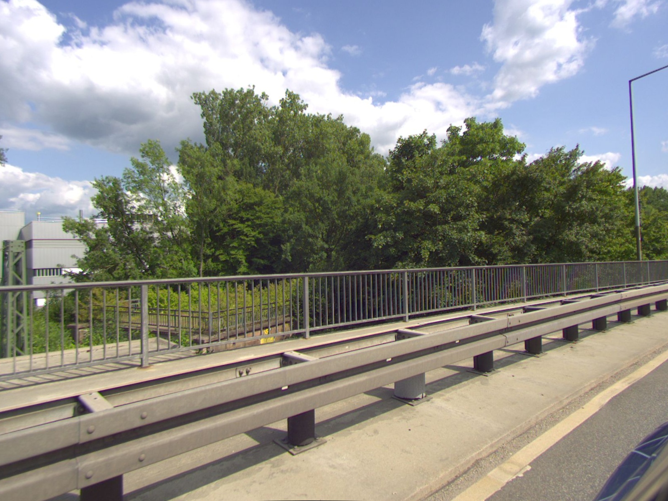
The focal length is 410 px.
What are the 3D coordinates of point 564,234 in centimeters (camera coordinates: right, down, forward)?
(1037, -73, 1934)

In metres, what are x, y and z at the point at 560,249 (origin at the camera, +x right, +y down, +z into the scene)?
(10.00, -0.05, 18.91)

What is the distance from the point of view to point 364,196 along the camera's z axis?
122 ft

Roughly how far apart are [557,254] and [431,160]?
6.85m

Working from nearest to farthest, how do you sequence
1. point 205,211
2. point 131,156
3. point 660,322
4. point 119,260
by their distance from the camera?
point 660,322
point 119,260
point 131,156
point 205,211

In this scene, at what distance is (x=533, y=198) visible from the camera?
20063 millimetres

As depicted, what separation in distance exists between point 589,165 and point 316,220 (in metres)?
22.2

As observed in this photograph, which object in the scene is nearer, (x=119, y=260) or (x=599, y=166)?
(x=599, y=166)

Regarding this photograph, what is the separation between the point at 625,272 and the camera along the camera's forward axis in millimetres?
15954

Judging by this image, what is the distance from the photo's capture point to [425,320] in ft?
61.6

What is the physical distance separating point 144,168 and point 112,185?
388cm

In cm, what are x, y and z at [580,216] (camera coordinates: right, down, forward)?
(1166, -158, 2031)

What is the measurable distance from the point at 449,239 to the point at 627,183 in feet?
31.9

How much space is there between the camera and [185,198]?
3272 cm

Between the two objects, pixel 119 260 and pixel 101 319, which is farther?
pixel 119 260

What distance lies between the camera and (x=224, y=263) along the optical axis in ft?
117

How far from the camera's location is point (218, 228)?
3748cm

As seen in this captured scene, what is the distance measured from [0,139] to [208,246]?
66.2 m

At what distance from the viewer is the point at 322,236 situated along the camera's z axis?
33.9m

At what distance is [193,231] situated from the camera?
34795 mm

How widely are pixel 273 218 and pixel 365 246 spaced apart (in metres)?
12.1

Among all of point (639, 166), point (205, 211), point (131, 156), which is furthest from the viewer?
point (205, 211)

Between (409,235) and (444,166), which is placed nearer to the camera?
(444,166)
